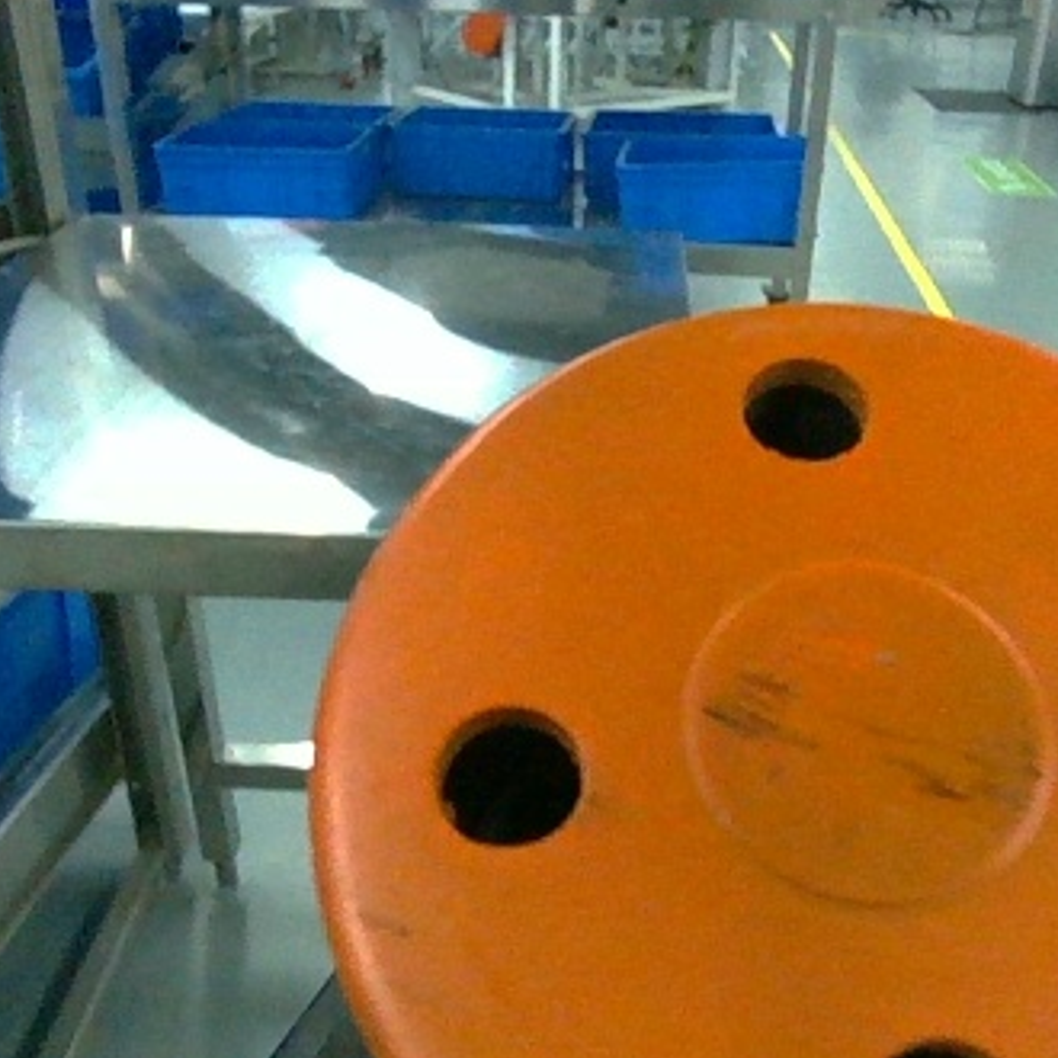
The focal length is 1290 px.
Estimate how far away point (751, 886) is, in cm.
7.7
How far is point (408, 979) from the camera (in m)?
0.071
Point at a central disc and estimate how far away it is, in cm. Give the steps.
Location: (870, 745)
Edges: (690, 732), (1043, 732)
Size in the image = 1043 - 690 = 353 px
True size: about 2.2 cm
Distance from the camera = focal length * true size / size in the image = 1290 * 2.2 / 353 = 8.0 cm
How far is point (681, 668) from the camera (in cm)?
8.1
